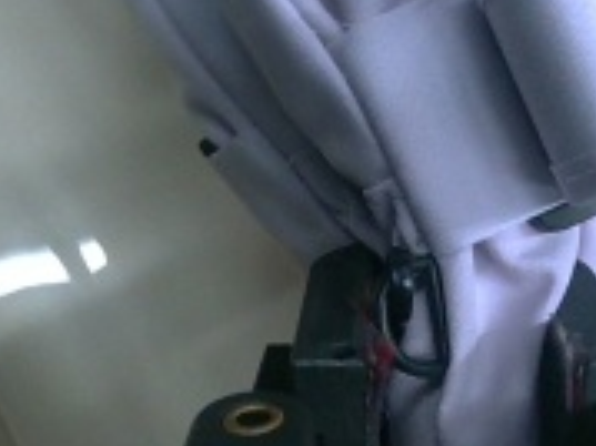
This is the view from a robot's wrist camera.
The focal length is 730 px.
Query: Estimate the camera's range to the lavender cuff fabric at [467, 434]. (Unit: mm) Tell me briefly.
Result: The lavender cuff fabric at [467, 434] sits 83 mm from the camera.
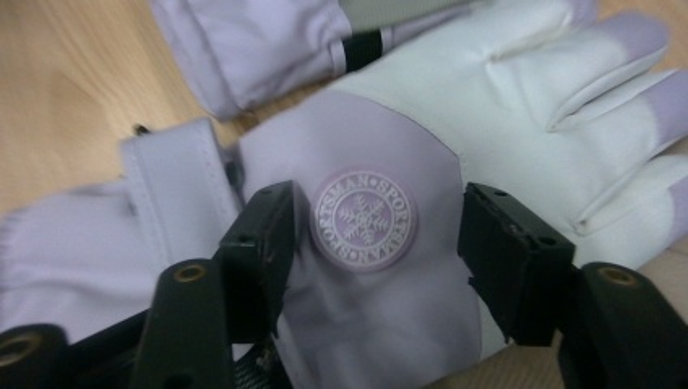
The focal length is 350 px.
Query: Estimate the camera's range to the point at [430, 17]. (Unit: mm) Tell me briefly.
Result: The point at [430, 17] sits 139 mm from the camera.
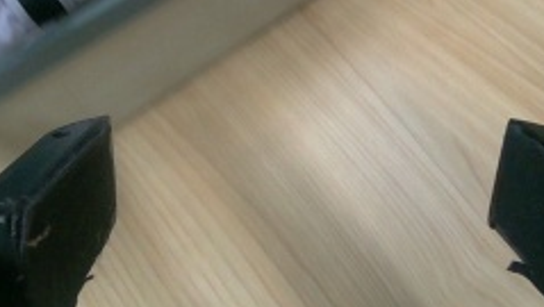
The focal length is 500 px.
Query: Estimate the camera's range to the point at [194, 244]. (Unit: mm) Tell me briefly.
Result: The point at [194, 244] sits 237 mm from the camera.
